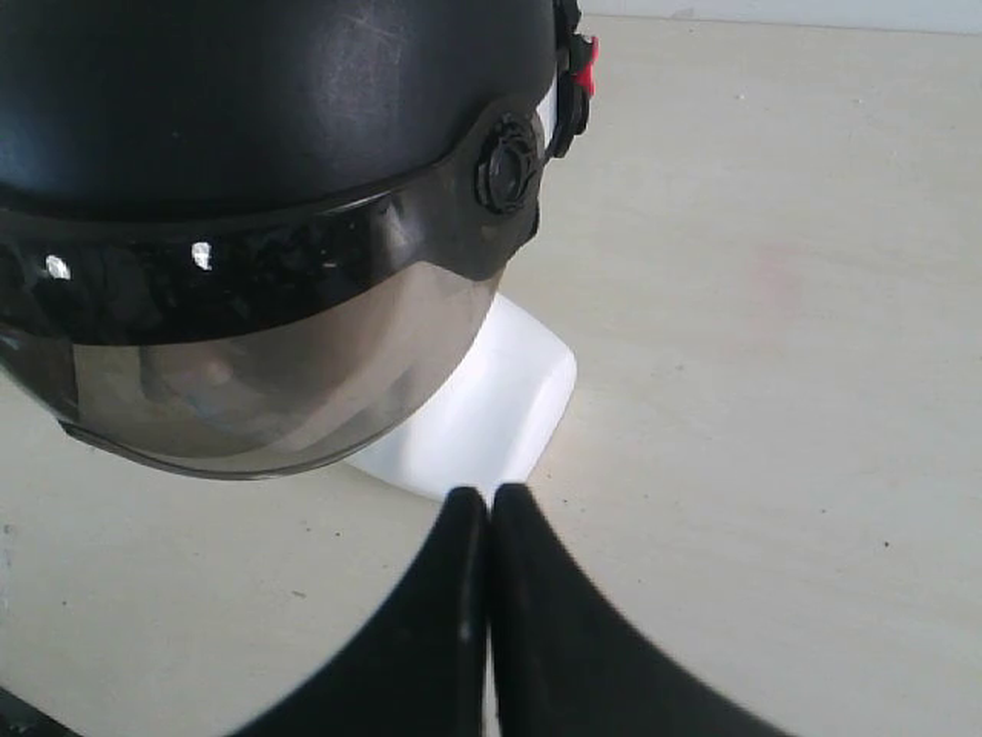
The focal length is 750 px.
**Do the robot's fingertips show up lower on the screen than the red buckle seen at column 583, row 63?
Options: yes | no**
yes

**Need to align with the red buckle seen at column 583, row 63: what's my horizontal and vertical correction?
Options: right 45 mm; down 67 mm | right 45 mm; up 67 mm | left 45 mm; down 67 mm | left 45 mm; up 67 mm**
right 45 mm; up 67 mm

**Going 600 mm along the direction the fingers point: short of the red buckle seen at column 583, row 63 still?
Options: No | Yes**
No

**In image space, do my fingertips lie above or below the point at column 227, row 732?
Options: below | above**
above

